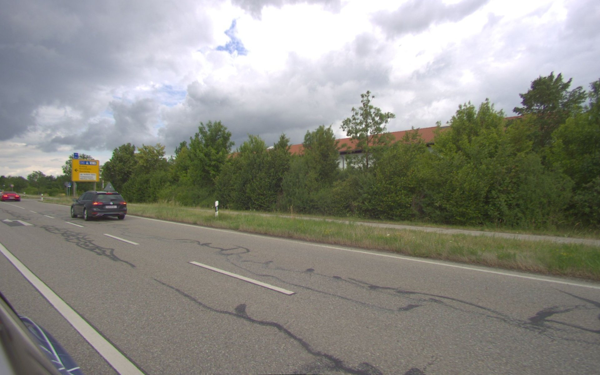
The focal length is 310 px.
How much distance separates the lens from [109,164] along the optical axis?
4500 cm

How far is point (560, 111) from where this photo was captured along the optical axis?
1620 cm

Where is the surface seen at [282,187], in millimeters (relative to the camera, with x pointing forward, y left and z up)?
(22110, 884, -63)

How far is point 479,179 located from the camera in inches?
557

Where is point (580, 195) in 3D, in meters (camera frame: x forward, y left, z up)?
(11.82, -10.80, -0.32)

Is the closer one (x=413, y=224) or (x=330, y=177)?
(x=413, y=224)

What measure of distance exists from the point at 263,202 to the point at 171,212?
619cm

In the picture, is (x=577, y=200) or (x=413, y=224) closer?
(x=577, y=200)

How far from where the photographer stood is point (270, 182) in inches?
887

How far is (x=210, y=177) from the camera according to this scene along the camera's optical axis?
28.5 meters

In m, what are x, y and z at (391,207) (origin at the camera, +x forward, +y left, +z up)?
(15.50, -4.76, -1.03)

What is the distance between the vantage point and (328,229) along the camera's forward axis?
1113 centimetres

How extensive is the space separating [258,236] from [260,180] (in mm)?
12312

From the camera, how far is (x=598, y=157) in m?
11.4

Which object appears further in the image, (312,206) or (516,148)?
(312,206)

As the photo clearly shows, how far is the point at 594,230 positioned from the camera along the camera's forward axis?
35.1 ft

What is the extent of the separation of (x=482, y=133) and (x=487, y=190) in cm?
492

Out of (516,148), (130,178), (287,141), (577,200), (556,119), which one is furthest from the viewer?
(130,178)

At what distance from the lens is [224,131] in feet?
102

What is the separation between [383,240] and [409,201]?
8.11 m

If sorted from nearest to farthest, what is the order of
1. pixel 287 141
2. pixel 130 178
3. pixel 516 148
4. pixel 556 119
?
pixel 516 148 < pixel 556 119 < pixel 287 141 < pixel 130 178

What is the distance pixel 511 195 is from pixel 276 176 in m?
14.3

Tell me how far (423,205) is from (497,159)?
4065mm
